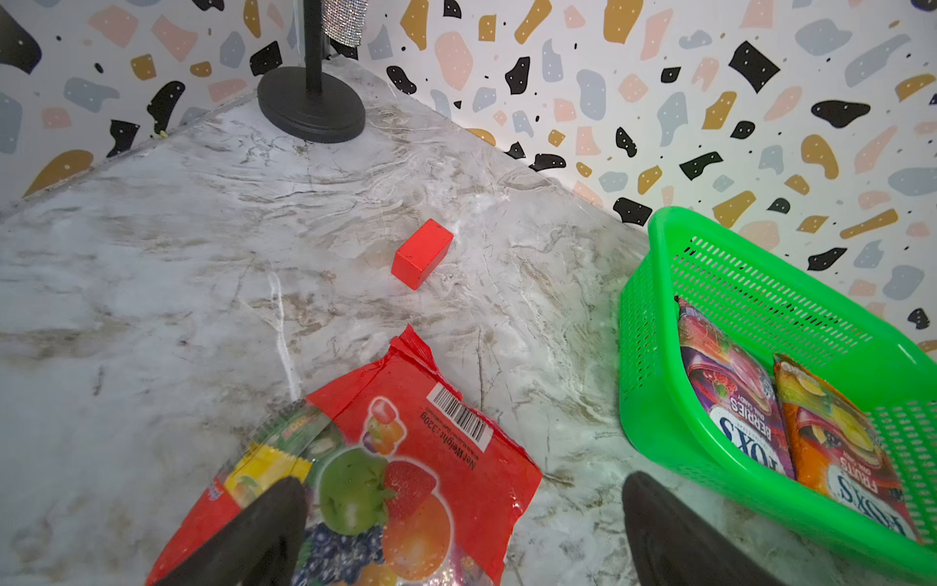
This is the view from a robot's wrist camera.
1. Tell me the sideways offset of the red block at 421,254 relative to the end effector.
left 0.035 m
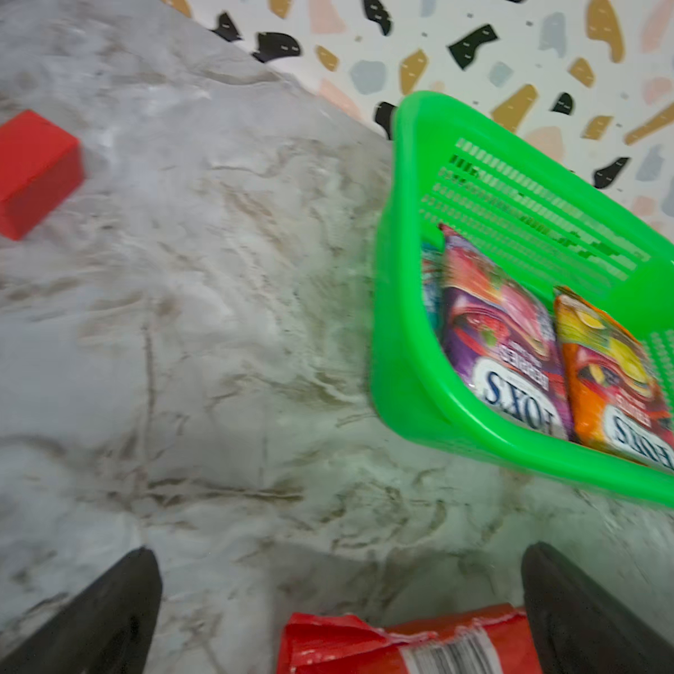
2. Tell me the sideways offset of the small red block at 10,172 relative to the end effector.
left 0.157 m
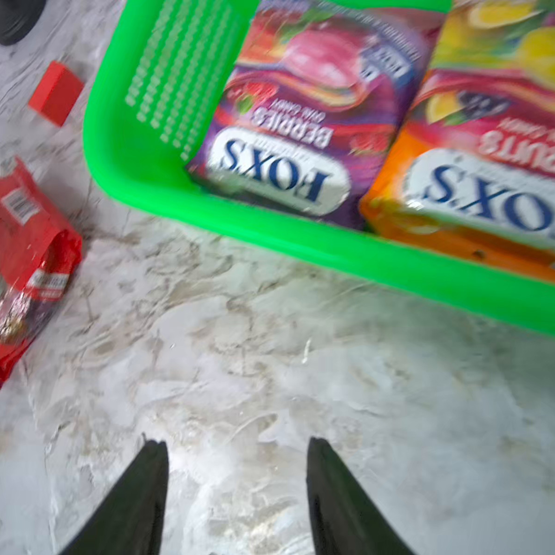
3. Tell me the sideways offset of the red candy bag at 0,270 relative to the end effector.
left 0.219 m
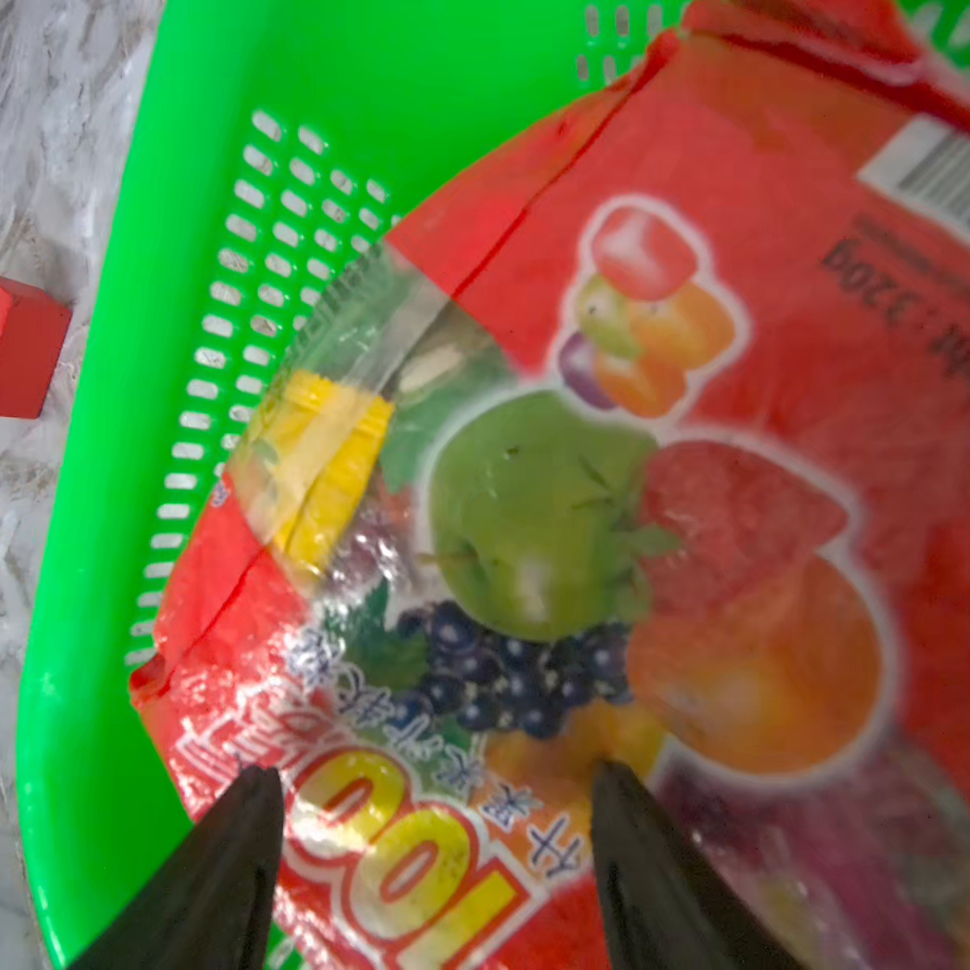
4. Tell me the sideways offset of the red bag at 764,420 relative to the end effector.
right 0.053 m
